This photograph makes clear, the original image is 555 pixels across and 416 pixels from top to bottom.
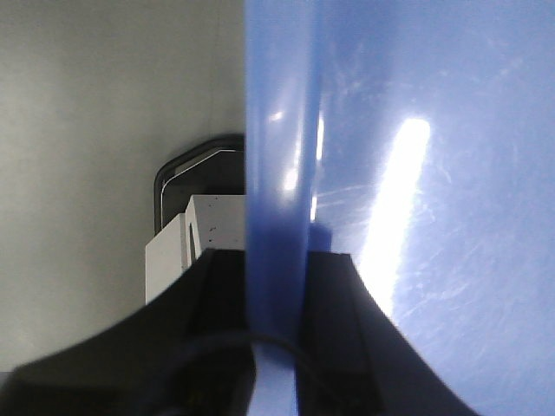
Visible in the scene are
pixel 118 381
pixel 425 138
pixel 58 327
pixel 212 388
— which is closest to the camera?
pixel 118 381

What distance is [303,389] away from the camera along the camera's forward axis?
85 mm

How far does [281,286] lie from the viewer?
10.0cm

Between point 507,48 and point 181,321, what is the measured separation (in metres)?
0.131

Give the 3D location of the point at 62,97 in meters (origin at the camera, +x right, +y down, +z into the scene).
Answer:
(-0.437, -0.195, 0.924)

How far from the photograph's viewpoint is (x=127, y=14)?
978mm

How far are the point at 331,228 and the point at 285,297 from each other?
0.056 meters

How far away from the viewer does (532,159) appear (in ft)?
0.502

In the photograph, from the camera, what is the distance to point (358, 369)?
0.071 metres

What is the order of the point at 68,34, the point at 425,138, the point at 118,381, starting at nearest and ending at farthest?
the point at 118,381 → the point at 425,138 → the point at 68,34

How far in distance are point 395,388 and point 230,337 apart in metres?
0.035

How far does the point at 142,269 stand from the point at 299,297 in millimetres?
1285

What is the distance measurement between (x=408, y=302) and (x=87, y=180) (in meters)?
0.954

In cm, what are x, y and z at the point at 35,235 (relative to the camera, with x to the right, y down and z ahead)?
(-56.3, 11.3, 104.7)

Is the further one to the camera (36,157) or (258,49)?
(36,157)

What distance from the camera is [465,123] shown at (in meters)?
0.139

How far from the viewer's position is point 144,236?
1243 millimetres

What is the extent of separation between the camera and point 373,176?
0.463 ft

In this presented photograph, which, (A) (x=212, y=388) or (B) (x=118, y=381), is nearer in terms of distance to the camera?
(B) (x=118, y=381)

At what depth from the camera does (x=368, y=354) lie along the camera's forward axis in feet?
0.244

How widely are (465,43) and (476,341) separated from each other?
11.8cm

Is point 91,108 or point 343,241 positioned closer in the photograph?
point 343,241

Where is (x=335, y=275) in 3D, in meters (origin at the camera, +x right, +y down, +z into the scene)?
(0.016, 0.021, 0.103)
